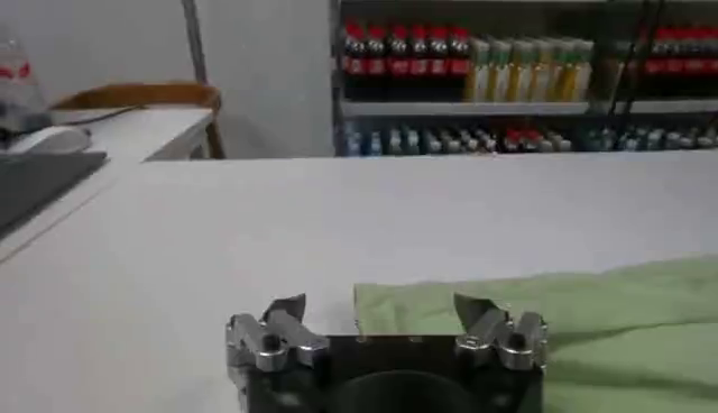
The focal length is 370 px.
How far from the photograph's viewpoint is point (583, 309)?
0.963ft

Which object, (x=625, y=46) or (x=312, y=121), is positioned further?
(x=312, y=121)

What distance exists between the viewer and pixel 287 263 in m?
0.351

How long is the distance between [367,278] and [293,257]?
79 mm

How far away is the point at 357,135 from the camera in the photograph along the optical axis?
4.804ft

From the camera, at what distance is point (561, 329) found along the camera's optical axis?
0.274m

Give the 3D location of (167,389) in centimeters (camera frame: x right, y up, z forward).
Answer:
(-12.1, -11.2, 23.1)

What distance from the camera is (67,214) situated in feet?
1.424

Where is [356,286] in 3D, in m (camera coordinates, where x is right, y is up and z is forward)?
(-0.003, -0.063, 0.311)

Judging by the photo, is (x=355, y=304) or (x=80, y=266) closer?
(x=355, y=304)

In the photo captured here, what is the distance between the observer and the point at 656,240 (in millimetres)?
384

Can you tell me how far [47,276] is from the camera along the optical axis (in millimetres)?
331

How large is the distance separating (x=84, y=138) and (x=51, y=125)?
16.3cm

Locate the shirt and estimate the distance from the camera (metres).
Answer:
[583,320], 0.282 metres

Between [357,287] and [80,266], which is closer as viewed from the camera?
[357,287]

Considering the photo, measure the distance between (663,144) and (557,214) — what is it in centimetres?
140.1

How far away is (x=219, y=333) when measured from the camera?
0.272 metres

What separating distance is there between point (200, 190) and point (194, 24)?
149.9cm
